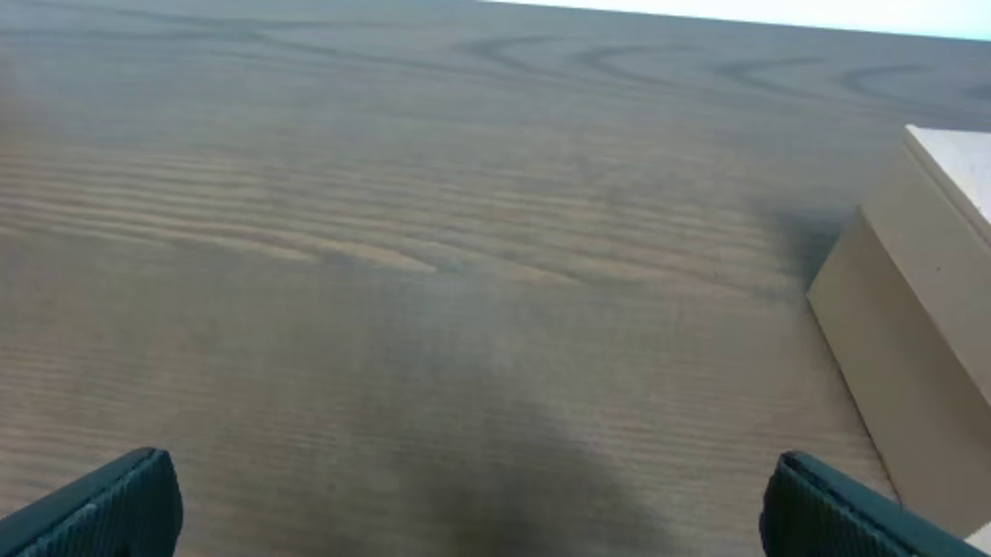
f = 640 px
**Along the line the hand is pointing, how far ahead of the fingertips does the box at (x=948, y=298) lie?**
4.9 inches

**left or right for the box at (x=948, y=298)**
Right

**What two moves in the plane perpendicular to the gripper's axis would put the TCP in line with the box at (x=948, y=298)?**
Right by 6.7 inches; down by 1.5 inches

